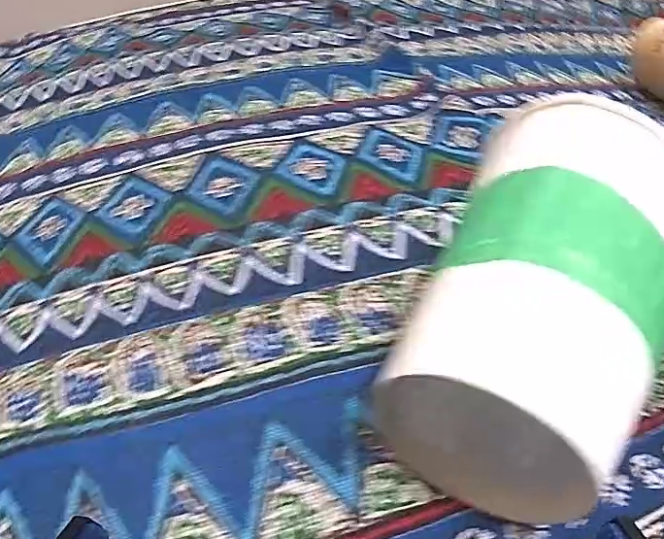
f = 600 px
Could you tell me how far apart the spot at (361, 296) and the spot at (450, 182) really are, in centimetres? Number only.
8.0
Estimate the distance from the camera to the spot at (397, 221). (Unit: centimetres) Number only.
22.0
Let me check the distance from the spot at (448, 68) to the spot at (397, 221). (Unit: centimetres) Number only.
16.3
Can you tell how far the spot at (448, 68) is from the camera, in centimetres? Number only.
33.8
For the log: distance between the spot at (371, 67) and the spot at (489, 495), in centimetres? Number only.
27.0
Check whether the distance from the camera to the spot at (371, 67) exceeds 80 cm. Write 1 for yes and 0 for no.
0
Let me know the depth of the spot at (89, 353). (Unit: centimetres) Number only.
16.9
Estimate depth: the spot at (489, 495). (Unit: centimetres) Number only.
12.5
